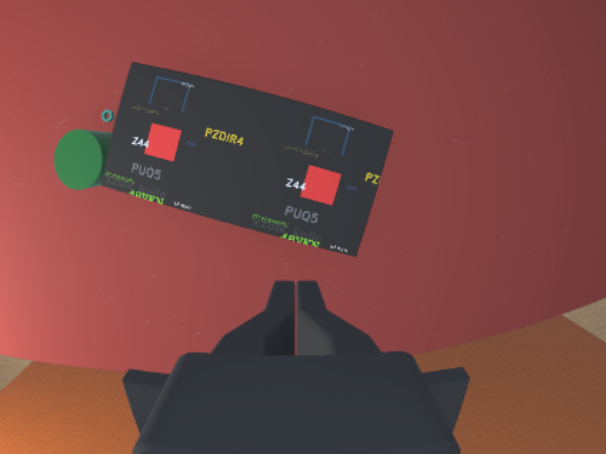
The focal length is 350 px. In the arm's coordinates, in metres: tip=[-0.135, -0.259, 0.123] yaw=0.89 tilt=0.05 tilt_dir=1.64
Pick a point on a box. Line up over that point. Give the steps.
Box: at (246, 157)
Where the gripper would land: (288, 229)
Gap right in the picture ~ -0.026 m
Gap up in the picture ~ 0.060 m
Picture right, in the arm's axes = (cos(yaw), sin(yaw)) = (cos(0.89), sin(0.89)) = (0.629, 0.777)
Picture up, in the arm's axes = (-sin(yaw), cos(yaw)) = (-0.777, 0.629)
Move = gap right * picture right + gap up * picture up = -0.026 * (0.629, 0.777) + 0.060 * (-0.777, 0.629) = (-0.063, 0.018) m
Target = tip + move = (-0.135, -0.259) + (-0.063, 0.018) = (-0.198, -0.241) m
Distance to move = sqrt((-0.063)**2 + 0.018**2) = 0.066 m
Already lined up (within 0.02 m)? 0.066 >= 0.02, so no
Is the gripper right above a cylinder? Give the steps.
Cylinder: at (82, 157)
Where the gripper would land: (288, 229)
Gap right in the picture ~ -0.151 m
Gap up in the picture ~ 0.064 m
Picture right, in the arm's axes = (cos(yaw), sin(yaw)) = (cos(0.89), sin(0.89)) = (0.629, 0.777)
Picture up, in the arm's axes = (-sin(yaw), cos(yaw)) = (-0.777, 0.629)
Move = gap right * picture right + gap up * picture up = -0.151 * (0.629, 0.777) + 0.064 * (-0.777, 0.629) = (-0.145, -0.077) m
Target = tip + move = (-0.135, -0.259) + (-0.145, -0.077) = (-0.280, -0.336) m
Distance to move = sqrt((-0.145)**2 + (-0.077)**2) = 0.164 m
Lined up (within 0.02 m)? 0.164 >= 0.02, so no
